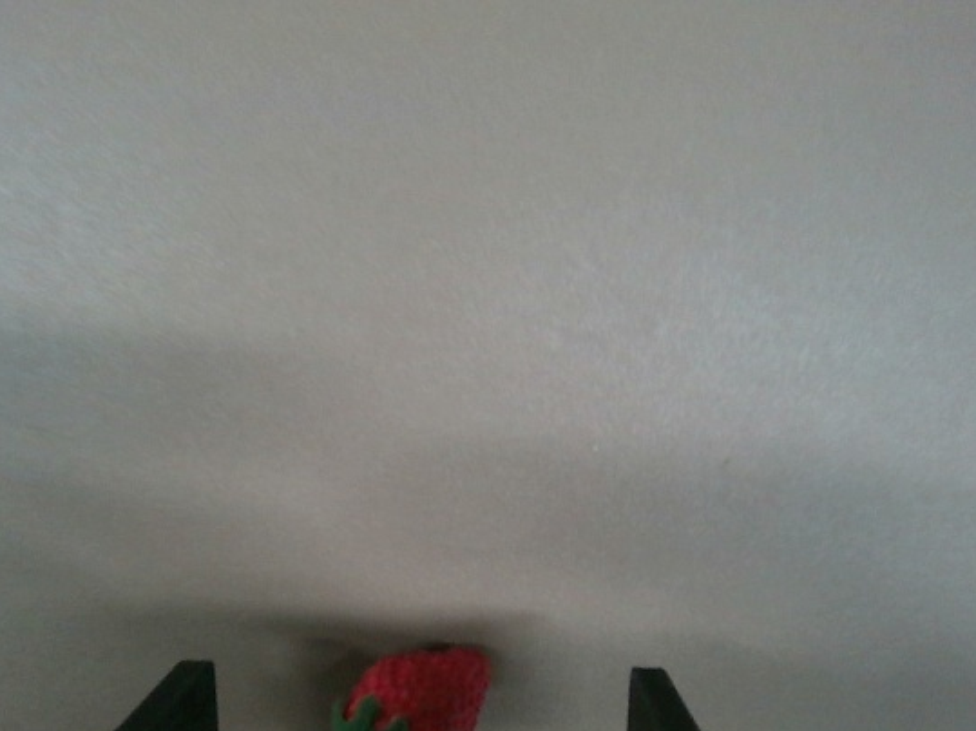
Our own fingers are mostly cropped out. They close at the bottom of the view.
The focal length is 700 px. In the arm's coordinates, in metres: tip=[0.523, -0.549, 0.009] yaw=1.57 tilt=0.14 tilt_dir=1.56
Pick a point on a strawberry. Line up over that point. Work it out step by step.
Strawberry: at (408, 722)
Spot straight below the gripper: (423, 707)
Offset right in the image ~ -0.004 m
Offset up in the image ~ 0.002 m
Image right, in the arm's axes = (cos(yaw), sin(yaw)) = (cos(1.57), sin(1.57)) = (0.001, 1.000)
Image up, in the arm's axes = (-sin(yaw), cos(yaw)) = (-1.000, 0.001)
Move = offset right * image right + offset up * image up = -0.004 * (0.001, 1.000) + 0.002 * (-1.000, 0.001) = (-0.002, -0.004) m
Target = tip + move = (0.523, -0.549) + (-0.002, -0.004) = (0.521, -0.553) m
Distance to move = sqrt((-0.002)**2 + (-0.004)**2) = 0.004 m
Lined up before moving (within 0.02 m)? 0.004 < 0.02, so yes
